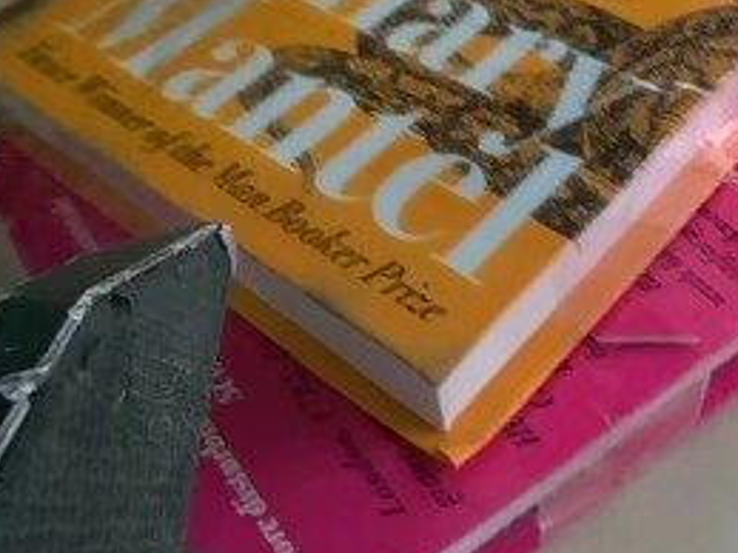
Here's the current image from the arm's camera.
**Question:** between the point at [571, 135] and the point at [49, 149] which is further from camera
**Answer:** point at [49, 149]

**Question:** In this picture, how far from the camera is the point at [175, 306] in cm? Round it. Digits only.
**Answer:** 9

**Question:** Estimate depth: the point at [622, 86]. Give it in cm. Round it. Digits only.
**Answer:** 22

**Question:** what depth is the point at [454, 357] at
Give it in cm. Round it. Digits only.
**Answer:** 18

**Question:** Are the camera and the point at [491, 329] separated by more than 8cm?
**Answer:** yep

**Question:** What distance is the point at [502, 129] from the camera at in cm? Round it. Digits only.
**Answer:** 21

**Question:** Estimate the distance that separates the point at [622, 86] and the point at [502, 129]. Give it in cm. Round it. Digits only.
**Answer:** 3

